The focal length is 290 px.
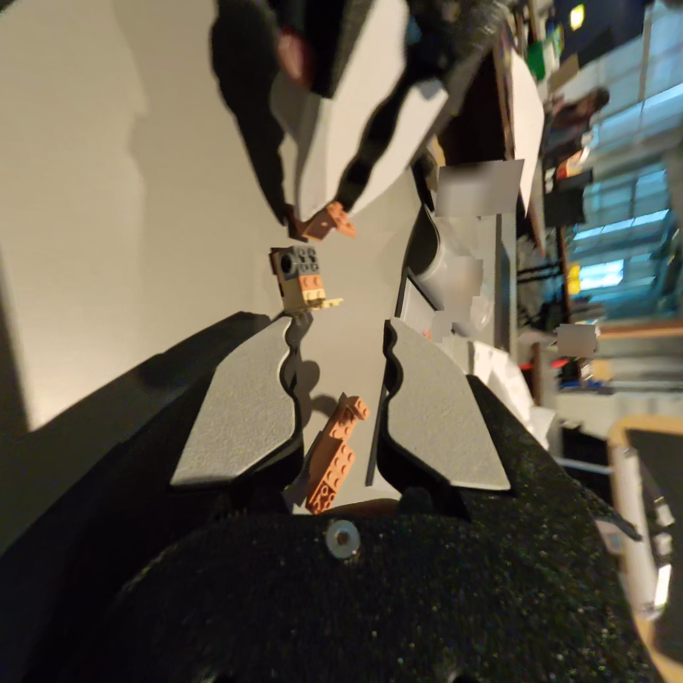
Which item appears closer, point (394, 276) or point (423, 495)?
point (423, 495)

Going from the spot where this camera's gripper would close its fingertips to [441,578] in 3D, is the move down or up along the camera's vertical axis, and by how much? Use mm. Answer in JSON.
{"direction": "down", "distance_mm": 47}

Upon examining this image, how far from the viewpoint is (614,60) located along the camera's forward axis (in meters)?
4.83

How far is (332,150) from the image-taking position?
0.432 feet

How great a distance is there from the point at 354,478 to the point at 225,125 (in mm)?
225

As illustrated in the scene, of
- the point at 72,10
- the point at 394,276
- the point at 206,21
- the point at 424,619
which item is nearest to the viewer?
the point at 424,619

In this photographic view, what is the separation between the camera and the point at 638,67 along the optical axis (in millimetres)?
4818

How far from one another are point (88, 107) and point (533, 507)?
0.606 feet

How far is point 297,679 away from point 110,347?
0.11 metres

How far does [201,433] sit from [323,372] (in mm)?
116

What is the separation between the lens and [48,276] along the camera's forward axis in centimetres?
9.4

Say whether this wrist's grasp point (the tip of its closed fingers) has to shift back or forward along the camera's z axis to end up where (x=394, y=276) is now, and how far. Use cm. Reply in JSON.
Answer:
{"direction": "forward", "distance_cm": 12.3}

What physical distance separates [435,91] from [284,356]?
15.7 cm

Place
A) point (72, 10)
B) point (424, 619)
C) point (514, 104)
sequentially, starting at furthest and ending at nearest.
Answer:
point (514, 104) > point (72, 10) > point (424, 619)

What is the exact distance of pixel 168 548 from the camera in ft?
0.17

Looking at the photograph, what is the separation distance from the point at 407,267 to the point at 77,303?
0.24m

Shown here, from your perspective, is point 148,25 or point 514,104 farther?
point 514,104

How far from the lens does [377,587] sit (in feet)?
0.14

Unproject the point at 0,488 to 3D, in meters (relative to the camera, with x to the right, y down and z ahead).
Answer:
(-0.099, 0.043, 0.083)

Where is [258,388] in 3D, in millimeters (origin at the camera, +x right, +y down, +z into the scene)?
(-25, 14, 86)

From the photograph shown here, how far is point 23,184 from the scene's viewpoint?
9.2cm

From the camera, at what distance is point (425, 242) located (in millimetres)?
317

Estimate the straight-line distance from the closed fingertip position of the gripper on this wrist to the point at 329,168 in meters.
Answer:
0.07

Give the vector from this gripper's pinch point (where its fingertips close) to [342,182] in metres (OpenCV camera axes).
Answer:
(0.001, -0.083, 0.024)

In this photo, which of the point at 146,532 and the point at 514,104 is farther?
the point at 514,104

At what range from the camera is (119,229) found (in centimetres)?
11.0

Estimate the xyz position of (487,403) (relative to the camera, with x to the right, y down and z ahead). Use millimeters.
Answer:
(42, 18, 82)
